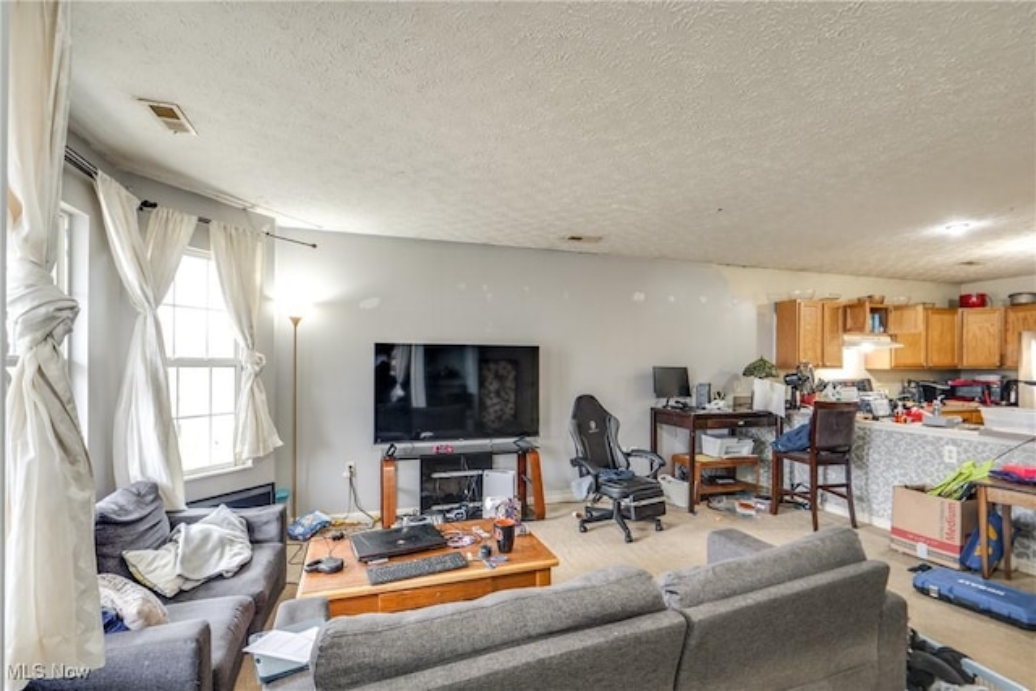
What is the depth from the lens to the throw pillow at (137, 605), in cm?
174.5
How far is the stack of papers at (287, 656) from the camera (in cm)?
136.9
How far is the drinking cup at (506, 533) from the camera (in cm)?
252.9
